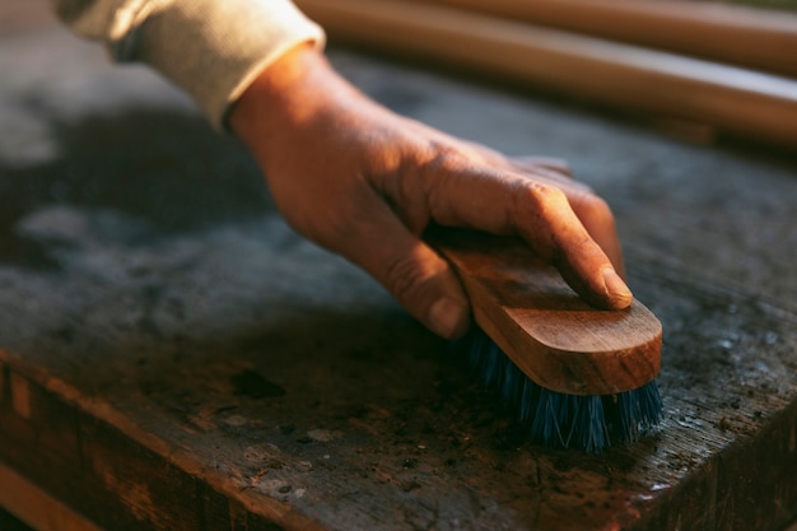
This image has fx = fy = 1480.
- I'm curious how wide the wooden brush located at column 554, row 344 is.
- Approx. 6.4 cm.
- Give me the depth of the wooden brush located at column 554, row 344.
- Approx. 56.0 cm.
